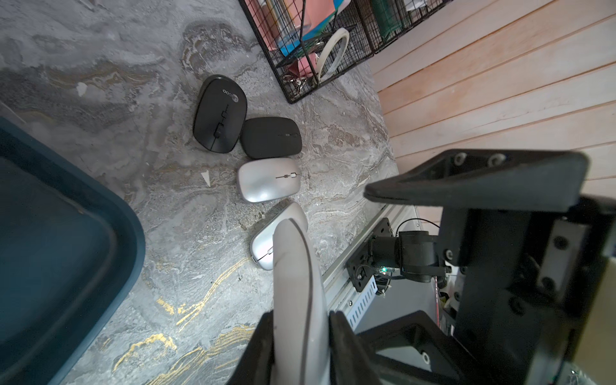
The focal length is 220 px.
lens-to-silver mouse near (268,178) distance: 12.0 in.
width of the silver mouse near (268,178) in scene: 2.2 in.
